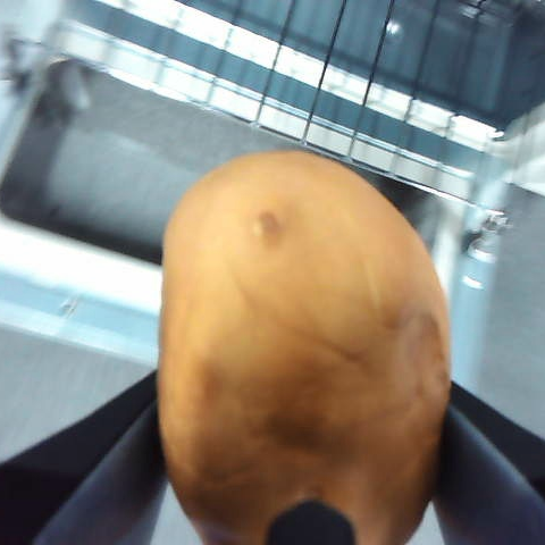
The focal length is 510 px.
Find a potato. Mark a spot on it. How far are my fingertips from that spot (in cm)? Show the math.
Where the fingertips would meet: pixel (303, 369), depth ~ 13.4 cm
Potato: pixel (301, 342), depth ~ 7.8 cm
Forward = object depth - fingertip depth = 7.8 - 13.4 = -5.6 cm
Right of the fingertips ~ 0.0 cm
Down from the fingertips ~ -1.5 cm
Distance = sqrt(forward**2 + right**2 + down**2) = sqrt((-5.6)**2 + 0.0**2 + (-1.5)**2) = 5.8 cm
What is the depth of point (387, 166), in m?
0.314
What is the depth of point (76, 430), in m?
0.089
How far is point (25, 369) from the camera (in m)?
0.273
